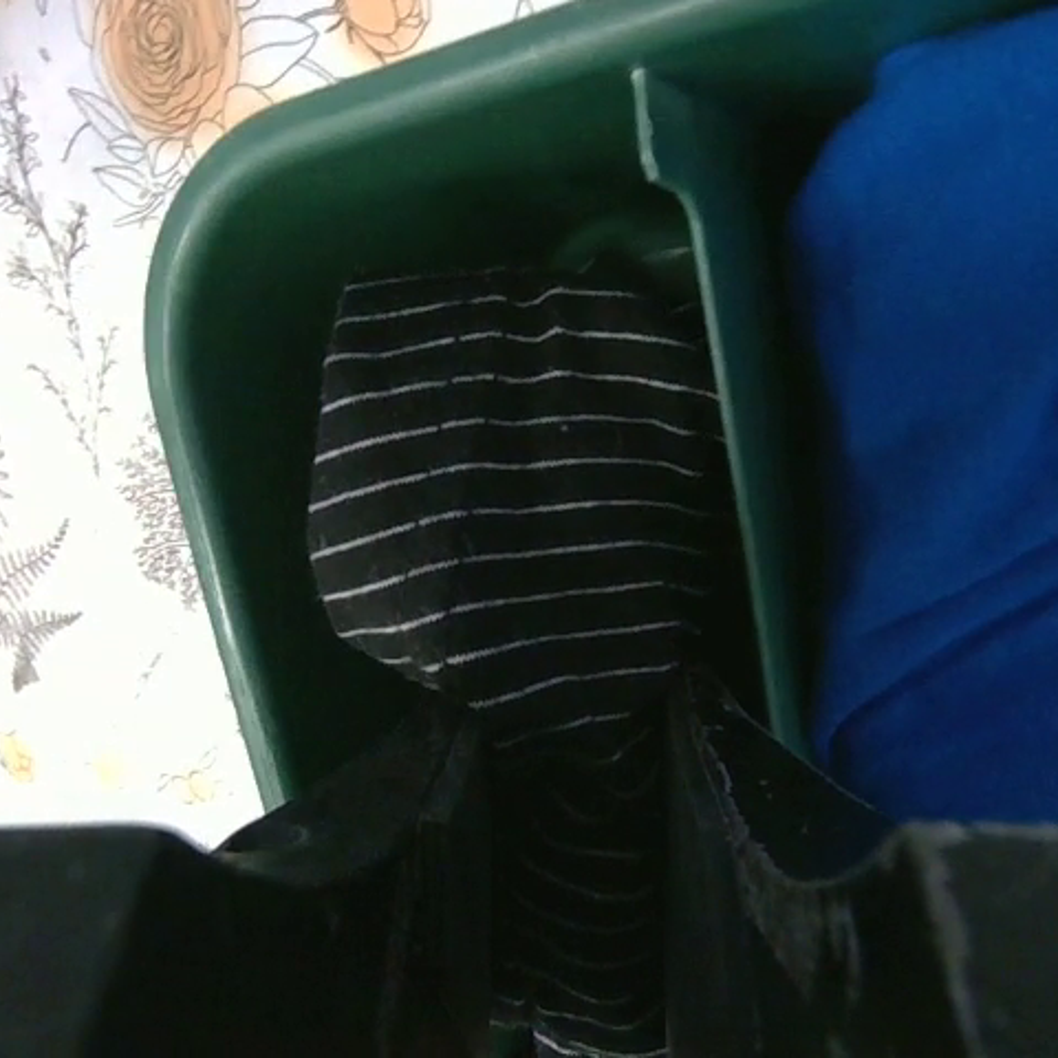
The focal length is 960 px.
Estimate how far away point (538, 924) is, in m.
0.11
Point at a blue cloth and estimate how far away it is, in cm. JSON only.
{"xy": [1056, 400], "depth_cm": 8.9}
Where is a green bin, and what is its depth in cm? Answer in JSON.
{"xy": [217, 331], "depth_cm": 11.0}
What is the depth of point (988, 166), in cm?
8.7
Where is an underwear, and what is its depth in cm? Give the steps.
Location: (514, 474)
Endpoints: (337, 633), (674, 668)
Size in pixels = sqrt((674 - 337)^2 + (668 - 633)^2) = 339 px
Actual size ≈ 3.9 cm
Depth = focal length * actual size / size in pixels = 960 * 3.9 / 339 = 11.0 cm
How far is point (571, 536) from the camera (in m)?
0.11
